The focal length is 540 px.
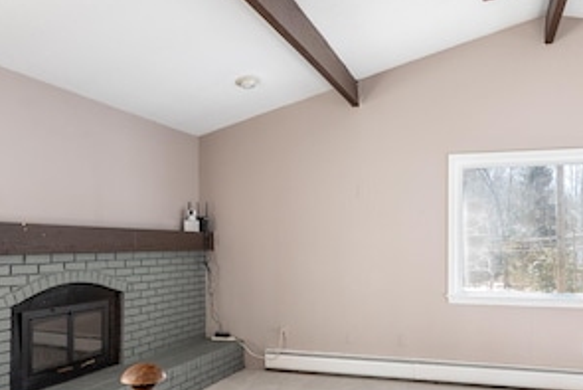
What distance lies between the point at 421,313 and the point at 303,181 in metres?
1.64

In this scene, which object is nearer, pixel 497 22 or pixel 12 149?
pixel 12 149

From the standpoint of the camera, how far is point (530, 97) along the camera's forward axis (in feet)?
14.8

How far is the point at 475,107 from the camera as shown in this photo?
4671 millimetres

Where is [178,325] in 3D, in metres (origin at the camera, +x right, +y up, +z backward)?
(-1.02, -1.22, -4.97)

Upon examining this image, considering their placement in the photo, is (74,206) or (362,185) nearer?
(74,206)

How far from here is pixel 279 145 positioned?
526cm

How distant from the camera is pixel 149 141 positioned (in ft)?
15.9

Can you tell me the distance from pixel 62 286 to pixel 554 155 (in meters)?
3.88

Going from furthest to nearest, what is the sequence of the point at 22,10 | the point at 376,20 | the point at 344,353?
the point at 344,353, the point at 376,20, the point at 22,10

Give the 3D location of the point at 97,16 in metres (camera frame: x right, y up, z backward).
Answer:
(-1.05, 0.95, -3.20)

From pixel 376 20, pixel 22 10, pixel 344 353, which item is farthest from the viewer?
pixel 344 353

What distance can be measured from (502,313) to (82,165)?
352 centimetres

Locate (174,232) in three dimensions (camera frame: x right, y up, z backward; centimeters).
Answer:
(-101, -36, -488)

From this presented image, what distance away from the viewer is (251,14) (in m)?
3.51

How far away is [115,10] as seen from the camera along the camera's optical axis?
317 cm

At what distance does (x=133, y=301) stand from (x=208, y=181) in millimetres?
1548

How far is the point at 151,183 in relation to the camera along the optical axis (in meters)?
4.83

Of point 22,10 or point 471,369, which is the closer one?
point 22,10

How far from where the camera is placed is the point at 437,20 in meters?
4.20

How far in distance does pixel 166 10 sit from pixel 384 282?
284cm

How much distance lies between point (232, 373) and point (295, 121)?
2405mm

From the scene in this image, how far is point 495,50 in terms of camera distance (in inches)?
183
